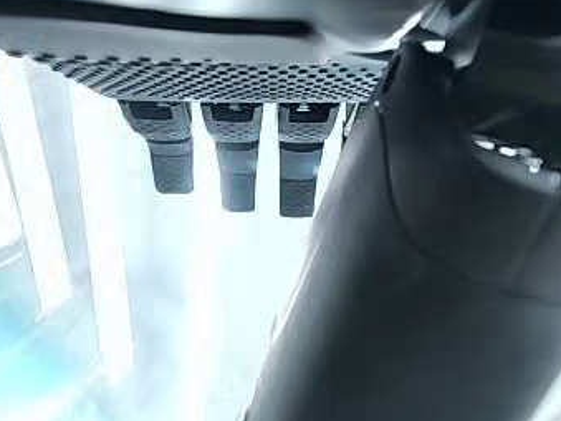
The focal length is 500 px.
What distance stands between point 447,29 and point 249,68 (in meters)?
0.029

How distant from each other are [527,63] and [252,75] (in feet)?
0.130

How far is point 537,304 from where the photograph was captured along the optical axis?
57mm

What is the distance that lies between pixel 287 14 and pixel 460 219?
0.030 metres

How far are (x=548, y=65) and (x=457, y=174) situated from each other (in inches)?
0.57

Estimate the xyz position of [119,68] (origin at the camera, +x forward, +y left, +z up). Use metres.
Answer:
(0.073, 0.024, 0.021)

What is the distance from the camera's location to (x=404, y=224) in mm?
60

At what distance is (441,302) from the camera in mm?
61

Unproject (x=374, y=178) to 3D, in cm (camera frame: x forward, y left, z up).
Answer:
(6.3, -1.2, 0.4)

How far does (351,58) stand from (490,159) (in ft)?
0.082

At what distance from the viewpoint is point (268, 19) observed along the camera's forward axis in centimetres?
5.6

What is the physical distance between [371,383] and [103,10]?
0.058m

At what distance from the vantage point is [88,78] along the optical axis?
0.261ft

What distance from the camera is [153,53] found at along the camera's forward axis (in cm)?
6.6

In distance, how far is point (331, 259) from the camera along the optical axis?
0.071 m

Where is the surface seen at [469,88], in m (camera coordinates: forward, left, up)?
(0.053, -0.020, 0.013)

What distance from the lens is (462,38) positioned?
54 millimetres

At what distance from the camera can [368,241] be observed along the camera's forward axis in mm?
64
